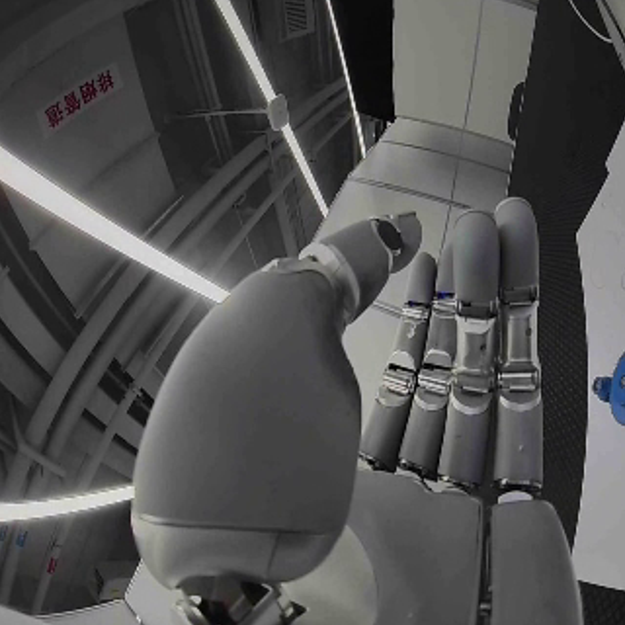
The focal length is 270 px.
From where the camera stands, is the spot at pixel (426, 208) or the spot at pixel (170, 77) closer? the spot at pixel (426, 208)
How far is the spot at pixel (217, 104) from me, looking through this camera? ~239 cm
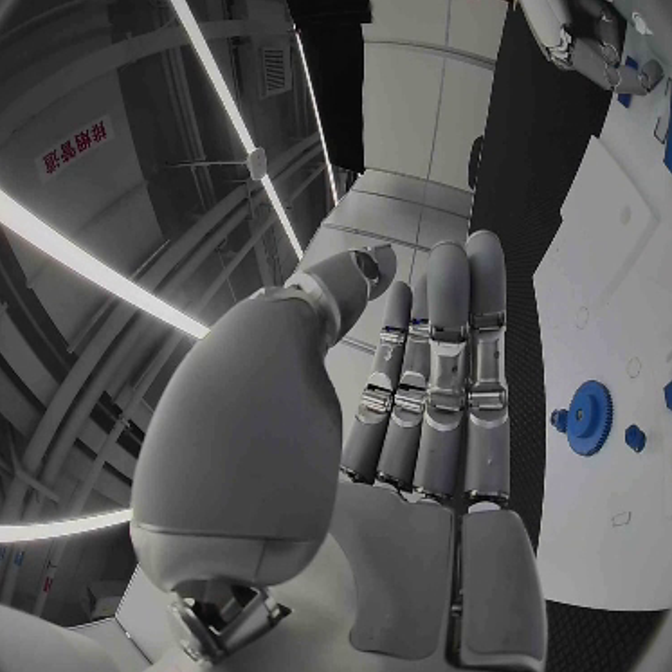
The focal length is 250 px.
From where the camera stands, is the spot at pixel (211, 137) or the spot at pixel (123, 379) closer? the spot at pixel (123, 379)
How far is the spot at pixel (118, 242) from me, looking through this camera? ~147 cm
